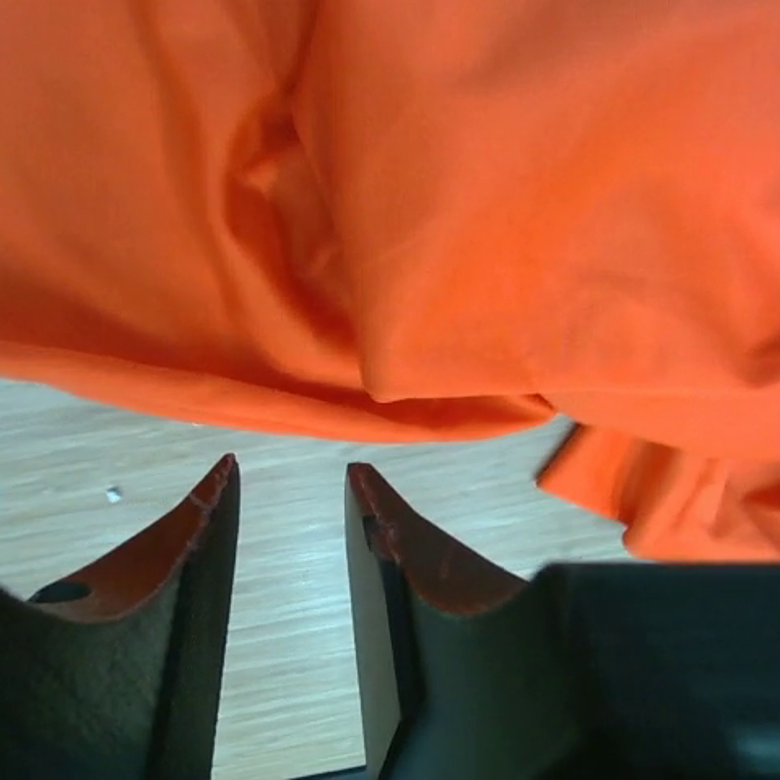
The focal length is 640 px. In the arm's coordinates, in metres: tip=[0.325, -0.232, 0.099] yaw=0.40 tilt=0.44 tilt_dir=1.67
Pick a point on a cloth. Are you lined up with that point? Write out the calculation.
Cloth: pixel (368, 220)
Spot straight below the gripper: (269, 359)
Offset right in the picture ≈ 0.023 m
Offset up in the picture ≈ 0.050 m
Picture right, in the arm's axes = (cos(yaw), sin(yaw)) = (cos(0.40), sin(0.40)) = (0.921, 0.389)
Picture up, in the arm's axes = (-sin(yaw), cos(yaw)) = (-0.389, 0.921)
Move = offset right * picture right + offset up * picture up = 0.023 * (0.921, 0.389) + 0.050 * (-0.389, 0.921) = (0.002, 0.055) m
Goal = tip + move = (0.325, -0.232) + (0.002, 0.055) = (0.327, -0.177) m
Distance to move = sqrt(0.002^2 + 0.055^2) = 0.055 m
Lined up (within 0.02 m)? 0.055 >= 0.02, so no
